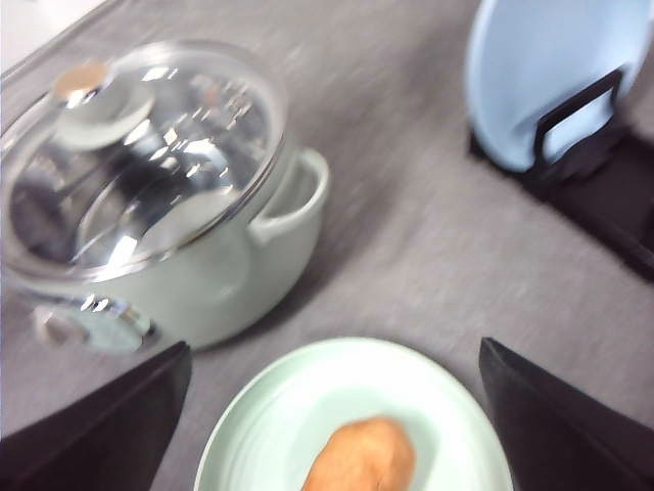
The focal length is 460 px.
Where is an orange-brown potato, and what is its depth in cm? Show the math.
Location: (369, 455)
Edge pixels: (319, 454), (414, 454)
Size in the image = 414 − 319 = 95 px
True size ≈ 5.8 cm
Distance = focal length × true size / size in the image = 460 × 5.8 / 95 = 28.1 cm
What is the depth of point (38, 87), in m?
0.677
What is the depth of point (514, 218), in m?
0.414
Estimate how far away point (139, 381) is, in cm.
10.0
